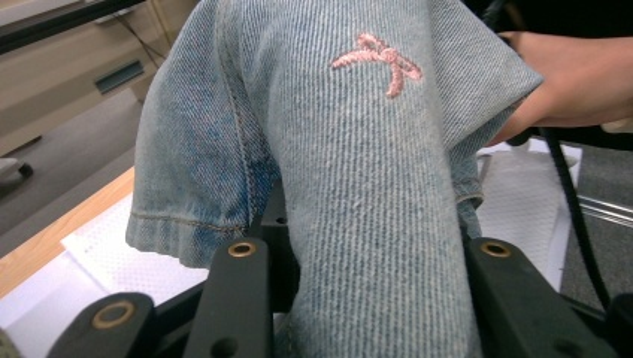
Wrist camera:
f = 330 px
Is the separation between the spot at pixel x=365, y=205 and the camera under 1 inch? Return a boolean.
False
between the spot at pixel x=462, y=67 and the denim near x=359, y=149 which is further from camera
The spot at pixel x=462, y=67
What distance separates the spot at pixel x=615, y=176 from the camera? (in inches)
~46.7 inches
Guess how far the spot at pixel x=200, y=69 is from the lens. (in inches)
~4.0 inches
Tell me the distance from the viewpoint to the spot at pixel x=308, y=24. (in inches)
~3.1 inches
For this image, determine the depth of the spot at pixel x=78, y=64. (in inches)
~47.1 inches
the depth at the spot at pixel x=324, y=126? (in inches)
~2.8 inches
Work out how far the denim near x=359, y=149 is from the spot at pixel x=78, y=64. (in inches)
~59.1 inches
